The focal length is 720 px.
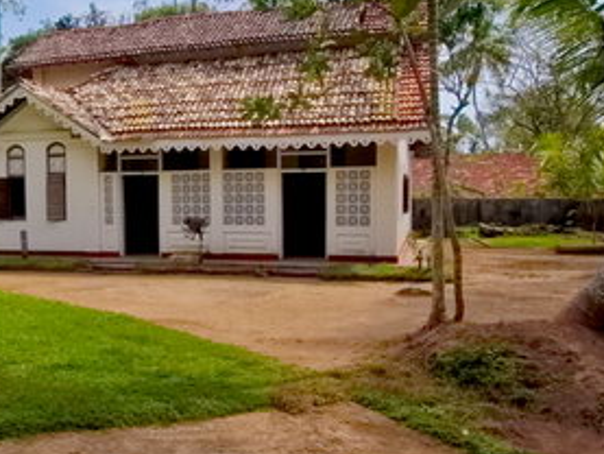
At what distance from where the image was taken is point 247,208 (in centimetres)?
1605

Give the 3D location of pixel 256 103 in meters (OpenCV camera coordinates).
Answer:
(-0.57, -1.44, 8.49)

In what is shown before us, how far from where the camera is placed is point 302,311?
1071 centimetres

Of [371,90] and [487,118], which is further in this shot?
[487,118]

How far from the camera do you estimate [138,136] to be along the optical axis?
622 inches

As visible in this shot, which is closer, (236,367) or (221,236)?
(236,367)

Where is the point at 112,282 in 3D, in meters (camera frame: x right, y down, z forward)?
(-3.66, 1.07, 13.54)

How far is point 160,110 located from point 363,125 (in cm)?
510

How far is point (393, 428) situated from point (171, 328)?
4110 mm

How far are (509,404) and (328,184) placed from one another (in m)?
9.76

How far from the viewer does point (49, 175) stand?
1663cm

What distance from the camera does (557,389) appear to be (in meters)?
6.40

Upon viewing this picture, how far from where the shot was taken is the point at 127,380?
627 cm

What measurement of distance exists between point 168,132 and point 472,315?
816 cm

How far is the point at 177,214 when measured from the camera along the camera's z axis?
16305mm

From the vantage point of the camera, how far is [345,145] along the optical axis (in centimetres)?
1541

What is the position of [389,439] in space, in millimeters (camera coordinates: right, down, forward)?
(552, 1476, 5366)

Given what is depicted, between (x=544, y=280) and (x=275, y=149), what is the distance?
18.5 feet

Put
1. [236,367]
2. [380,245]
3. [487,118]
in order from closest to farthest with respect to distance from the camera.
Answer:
[236,367] → [380,245] → [487,118]

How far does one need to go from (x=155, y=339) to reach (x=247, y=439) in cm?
318

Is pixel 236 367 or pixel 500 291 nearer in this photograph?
pixel 236 367

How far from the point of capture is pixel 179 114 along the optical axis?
1676 centimetres

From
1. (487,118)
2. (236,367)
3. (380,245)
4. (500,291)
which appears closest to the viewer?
(236,367)
